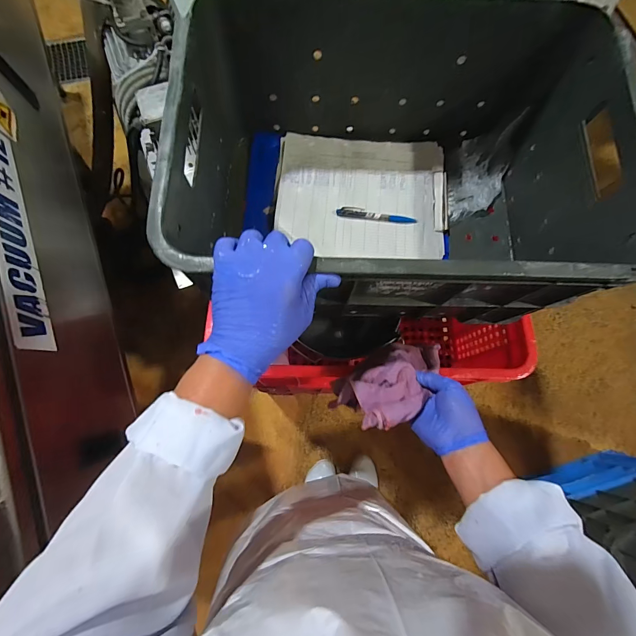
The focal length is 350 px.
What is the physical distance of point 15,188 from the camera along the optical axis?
19.37 inches

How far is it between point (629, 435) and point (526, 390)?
0.380m

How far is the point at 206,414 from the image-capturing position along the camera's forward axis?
0.262 meters

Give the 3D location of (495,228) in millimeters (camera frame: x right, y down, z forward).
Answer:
(306, -157, 593)

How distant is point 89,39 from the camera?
0.902 m

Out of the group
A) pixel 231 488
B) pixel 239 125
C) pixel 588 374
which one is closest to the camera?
pixel 239 125

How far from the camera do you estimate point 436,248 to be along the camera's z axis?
0.562 m

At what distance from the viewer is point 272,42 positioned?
1.439ft

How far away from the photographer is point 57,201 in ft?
2.068

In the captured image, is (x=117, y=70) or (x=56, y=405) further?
(x=117, y=70)

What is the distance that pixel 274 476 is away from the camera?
115.7cm

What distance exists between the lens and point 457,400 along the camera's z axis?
1.365ft

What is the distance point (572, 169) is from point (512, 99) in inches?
6.23

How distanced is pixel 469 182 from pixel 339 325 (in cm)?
37.0

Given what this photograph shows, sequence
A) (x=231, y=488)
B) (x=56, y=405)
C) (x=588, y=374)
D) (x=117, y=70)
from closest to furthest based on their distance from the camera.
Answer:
1. (x=56, y=405)
2. (x=117, y=70)
3. (x=231, y=488)
4. (x=588, y=374)

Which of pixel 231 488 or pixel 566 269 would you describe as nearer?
pixel 566 269

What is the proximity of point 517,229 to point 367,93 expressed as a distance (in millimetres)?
330

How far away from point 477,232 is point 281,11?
0.433 m

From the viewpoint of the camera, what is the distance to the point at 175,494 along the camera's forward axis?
24.2 cm

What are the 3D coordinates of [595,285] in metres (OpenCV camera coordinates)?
(0.285, -0.035, 0.358)

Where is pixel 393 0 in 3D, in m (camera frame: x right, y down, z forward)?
(0.089, -0.379, 0.395)

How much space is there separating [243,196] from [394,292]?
0.324 m

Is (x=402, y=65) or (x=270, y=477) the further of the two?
(x=270, y=477)
